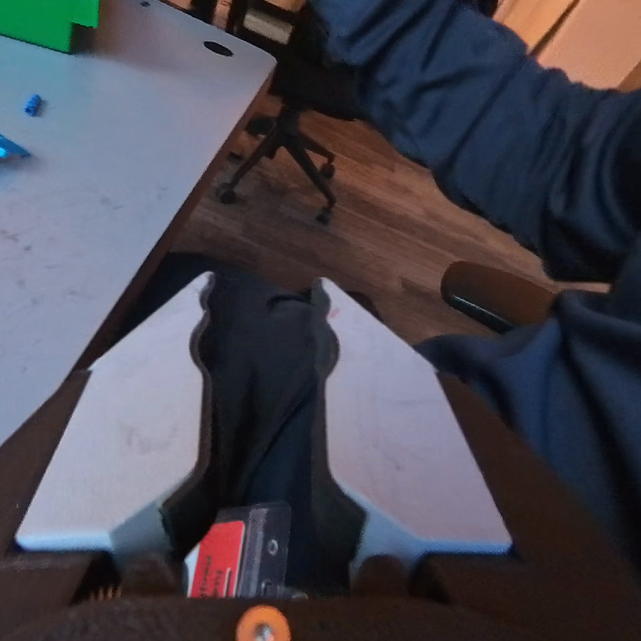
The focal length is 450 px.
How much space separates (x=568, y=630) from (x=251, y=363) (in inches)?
9.80

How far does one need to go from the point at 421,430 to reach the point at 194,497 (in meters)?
0.041

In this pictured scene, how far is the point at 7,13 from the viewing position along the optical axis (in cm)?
30.6

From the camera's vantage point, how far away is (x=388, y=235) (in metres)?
1.904

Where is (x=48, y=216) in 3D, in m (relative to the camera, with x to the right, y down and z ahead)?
(-0.139, -0.053, 0.212)

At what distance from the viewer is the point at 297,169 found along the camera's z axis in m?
1.962

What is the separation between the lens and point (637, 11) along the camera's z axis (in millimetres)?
4524

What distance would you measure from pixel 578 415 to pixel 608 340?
37mm

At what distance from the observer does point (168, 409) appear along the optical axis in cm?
8.1

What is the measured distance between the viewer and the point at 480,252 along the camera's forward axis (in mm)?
2174

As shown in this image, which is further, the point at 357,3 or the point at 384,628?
the point at 357,3

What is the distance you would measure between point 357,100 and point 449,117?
0.083 m

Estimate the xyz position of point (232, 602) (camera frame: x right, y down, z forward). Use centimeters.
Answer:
(-1.1, 3.3, 5.2)

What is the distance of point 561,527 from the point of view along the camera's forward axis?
2.74 inches

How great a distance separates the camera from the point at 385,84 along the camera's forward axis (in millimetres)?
374
